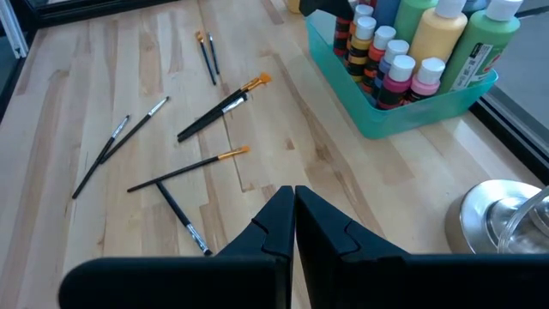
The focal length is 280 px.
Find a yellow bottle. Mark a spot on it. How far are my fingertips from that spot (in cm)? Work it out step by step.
Where the fingertips would meet: pixel (299, 201), depth: about 10.9 cm
Yellow bottle: pixel (443, 21), depth: about 31.6 cm
Forward = object depth - fingertip depth = 31.6 - 10.9 = 20.7 cm
Right of the fingertips: about 18.6 cm
Down from the fingertips: about -17.0 cm
Total distance = sqrt(forward^2 + right^2 + down^2) = sqrt(20.7^2 + 18.6^2 + (-17.0)^2) = 32.6 cm
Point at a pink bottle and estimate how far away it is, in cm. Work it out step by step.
Pixel: (425, 80)
Edges: (419, 99), (434, 57)
Apparent span = sqrt((434 - 419)^2 + (99 - 57)^2) = 45 px
True span: about 5.1 cm
Depth = focal length * true span / apparent span = 280 * 5.1 / 45 = 31.7 cm
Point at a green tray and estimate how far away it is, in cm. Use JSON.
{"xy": [378, 123], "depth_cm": 35.9}
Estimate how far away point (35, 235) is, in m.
0.341
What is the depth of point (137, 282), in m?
0.033
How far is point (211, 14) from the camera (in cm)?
62.4
